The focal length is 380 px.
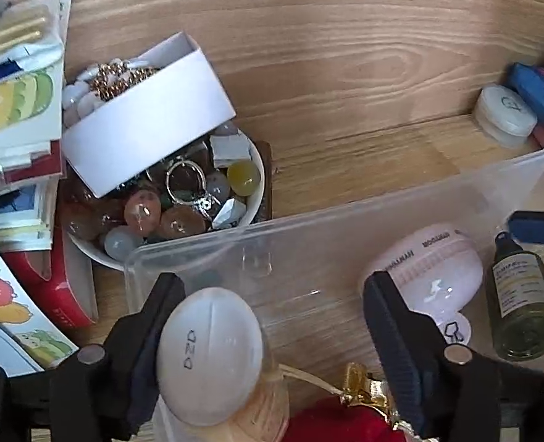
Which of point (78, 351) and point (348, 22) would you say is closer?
point (78, 351)

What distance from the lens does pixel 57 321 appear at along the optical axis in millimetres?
159

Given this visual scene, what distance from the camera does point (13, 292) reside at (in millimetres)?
118

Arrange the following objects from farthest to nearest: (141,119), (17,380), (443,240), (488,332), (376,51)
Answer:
1. (376,51)
2. (488,332)
3. (443,240)
4. (141,119)
5. (17,380)

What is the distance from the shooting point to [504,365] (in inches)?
2.89

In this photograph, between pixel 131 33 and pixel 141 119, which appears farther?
pixel 131 33

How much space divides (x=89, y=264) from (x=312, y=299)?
4.94 inches

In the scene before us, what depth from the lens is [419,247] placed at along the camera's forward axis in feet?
0.521

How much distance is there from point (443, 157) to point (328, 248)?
17.5cm

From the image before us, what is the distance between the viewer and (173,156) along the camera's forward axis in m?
0.175

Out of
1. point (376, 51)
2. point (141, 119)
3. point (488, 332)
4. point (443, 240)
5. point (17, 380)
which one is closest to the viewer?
point (17, 380)

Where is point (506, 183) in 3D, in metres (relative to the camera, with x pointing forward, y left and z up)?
(0.193, -0.138, 0.019)

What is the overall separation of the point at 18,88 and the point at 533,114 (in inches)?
15.68

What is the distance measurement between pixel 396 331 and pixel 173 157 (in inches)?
5.10

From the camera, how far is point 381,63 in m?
0.253

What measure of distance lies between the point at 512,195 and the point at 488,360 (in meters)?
0.182

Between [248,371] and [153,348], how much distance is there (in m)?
0.024

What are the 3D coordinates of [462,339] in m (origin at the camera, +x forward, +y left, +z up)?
(0.161, -0.091, -0.059)

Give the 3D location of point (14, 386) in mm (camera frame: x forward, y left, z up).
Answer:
(69, 61, -41)

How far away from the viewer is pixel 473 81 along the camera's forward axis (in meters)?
0.306

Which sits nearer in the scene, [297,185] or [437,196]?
[437,196]

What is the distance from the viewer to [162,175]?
16.9cm

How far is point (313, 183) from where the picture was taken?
265 millimetres
